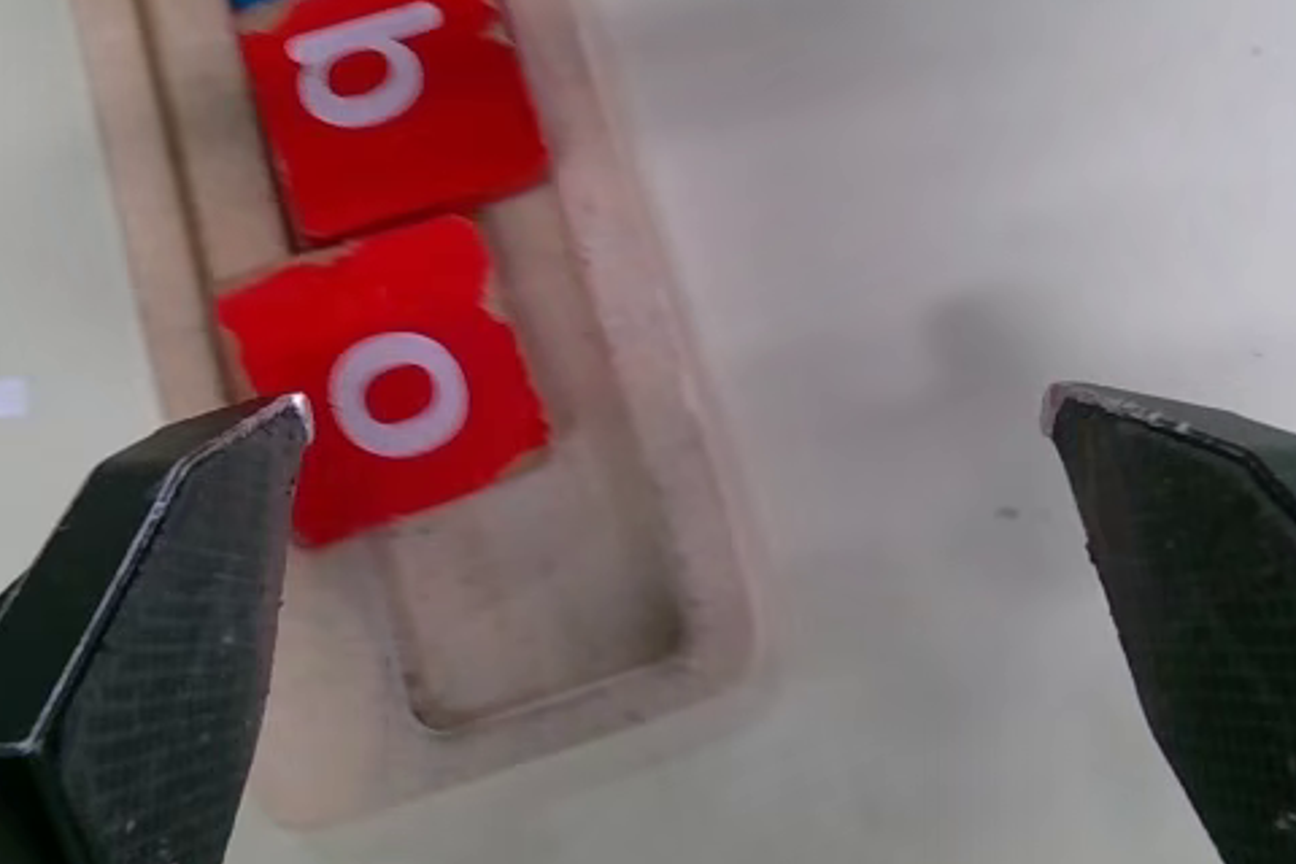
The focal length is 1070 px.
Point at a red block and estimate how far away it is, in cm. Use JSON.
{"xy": [387, 74], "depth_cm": 12.6}
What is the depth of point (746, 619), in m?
0.126
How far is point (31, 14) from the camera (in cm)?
13.3
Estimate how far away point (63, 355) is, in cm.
12.5
